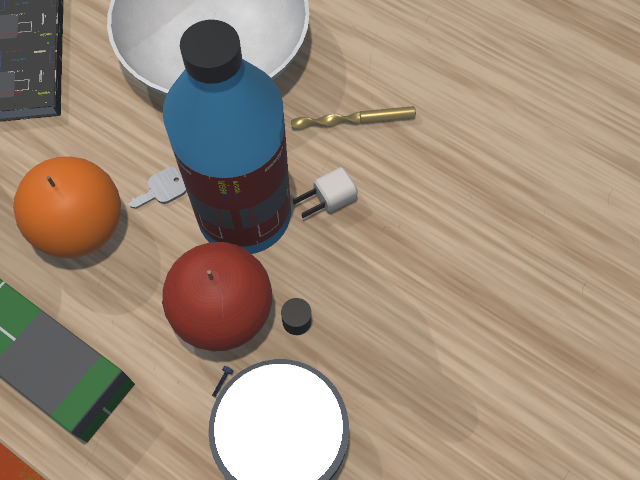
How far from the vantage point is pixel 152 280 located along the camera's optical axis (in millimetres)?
529

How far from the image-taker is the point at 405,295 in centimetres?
52.5

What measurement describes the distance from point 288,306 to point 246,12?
26.3cm

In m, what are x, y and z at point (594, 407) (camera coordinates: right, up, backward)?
(0.179, -0.109, -0.493)

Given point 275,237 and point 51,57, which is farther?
point 51,57

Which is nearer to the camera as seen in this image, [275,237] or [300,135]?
[275,237]

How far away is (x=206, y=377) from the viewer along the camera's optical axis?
0.501 metres

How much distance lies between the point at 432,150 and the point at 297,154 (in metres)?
0.102

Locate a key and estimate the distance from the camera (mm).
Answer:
[162, 188], 555 mm

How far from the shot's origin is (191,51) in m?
0.375

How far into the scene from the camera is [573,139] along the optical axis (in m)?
0.576

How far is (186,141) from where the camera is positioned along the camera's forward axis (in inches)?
16.32

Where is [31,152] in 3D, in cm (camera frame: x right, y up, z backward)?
(-21.8, 6.6, -57.1)

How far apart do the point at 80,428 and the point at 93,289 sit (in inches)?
4.13

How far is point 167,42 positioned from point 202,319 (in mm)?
261

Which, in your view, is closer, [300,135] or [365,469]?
[365,469]

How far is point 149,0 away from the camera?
60.6 centimetres

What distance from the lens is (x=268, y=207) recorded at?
0.486 metres
